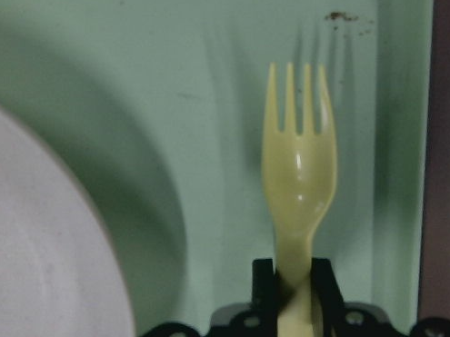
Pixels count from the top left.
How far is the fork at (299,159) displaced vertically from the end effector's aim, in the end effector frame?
Up: 5.1 cm

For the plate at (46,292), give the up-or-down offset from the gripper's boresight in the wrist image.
Down: 0.5 cm

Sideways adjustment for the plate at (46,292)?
Left: 9.6 cm

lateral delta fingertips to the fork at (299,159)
Right: 0.2 cm

